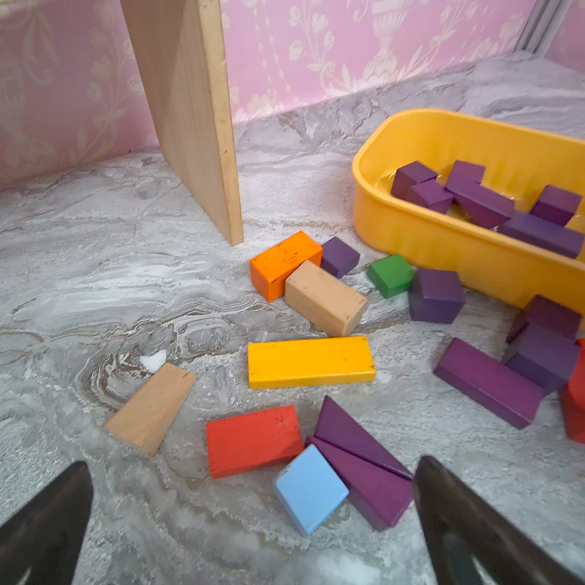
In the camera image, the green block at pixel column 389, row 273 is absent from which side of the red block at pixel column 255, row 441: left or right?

left

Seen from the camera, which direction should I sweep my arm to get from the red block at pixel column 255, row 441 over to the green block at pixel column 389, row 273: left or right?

right

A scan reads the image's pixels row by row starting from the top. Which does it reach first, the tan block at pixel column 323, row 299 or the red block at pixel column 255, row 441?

the tan block

